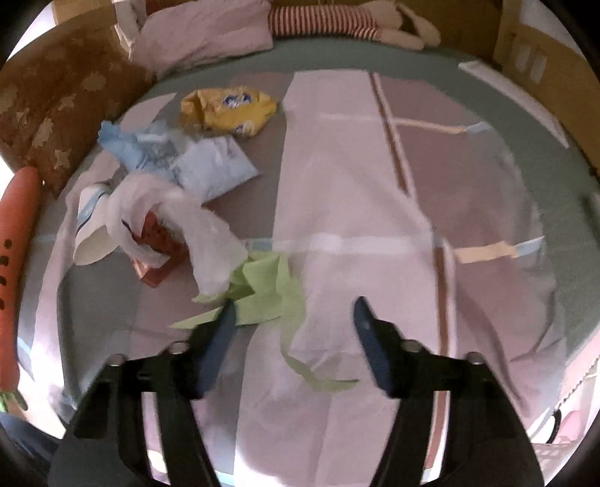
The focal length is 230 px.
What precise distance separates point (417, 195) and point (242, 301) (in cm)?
19.0

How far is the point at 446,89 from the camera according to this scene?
0.346m

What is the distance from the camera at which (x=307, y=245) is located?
0.615 ft

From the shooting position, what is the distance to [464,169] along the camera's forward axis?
0.722 ft

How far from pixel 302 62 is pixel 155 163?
1.399 feet

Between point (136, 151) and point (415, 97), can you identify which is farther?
point (415, 97)

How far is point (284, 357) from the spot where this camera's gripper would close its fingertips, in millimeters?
47

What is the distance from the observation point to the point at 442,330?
14.4 cm

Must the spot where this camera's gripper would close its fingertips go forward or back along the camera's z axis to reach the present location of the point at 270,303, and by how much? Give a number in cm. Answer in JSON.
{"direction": "forward", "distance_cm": 3.1}

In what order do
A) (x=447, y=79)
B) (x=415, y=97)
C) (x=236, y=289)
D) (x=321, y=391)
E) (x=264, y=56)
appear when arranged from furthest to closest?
1. (x=264, y=56)
2. (x=447, y=79)
3. (x=415, y=97)
4. (x=236, y=289)
5. (x=321, y=391)

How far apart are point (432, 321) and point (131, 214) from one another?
0.233 metres

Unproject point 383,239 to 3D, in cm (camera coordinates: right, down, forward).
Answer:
(7.3, -0.4, 18.5)

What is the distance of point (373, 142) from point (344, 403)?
0.869 feet

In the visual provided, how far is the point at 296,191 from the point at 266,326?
12.7 cm

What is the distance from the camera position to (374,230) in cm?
18.9

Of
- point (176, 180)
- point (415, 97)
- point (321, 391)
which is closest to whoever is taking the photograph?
point (321, 391)

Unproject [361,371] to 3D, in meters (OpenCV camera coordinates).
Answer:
(0.045, 0.088, 0.139)

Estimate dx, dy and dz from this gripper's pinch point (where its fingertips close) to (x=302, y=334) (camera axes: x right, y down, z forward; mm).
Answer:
(2, 27, 25)

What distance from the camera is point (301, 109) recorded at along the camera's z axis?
292 mm

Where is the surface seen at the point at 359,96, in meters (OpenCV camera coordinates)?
(0.100, -0.237, 0.307)

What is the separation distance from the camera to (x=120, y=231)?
0.423 ft

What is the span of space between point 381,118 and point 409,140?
0.181ft

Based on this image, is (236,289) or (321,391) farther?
(236,289)

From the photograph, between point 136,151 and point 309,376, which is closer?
point 309,376

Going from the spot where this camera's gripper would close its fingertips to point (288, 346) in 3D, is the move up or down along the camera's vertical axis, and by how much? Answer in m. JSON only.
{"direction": "down", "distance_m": 0.035}

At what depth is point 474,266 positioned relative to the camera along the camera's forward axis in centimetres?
16.4

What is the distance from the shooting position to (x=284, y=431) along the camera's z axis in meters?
0.121
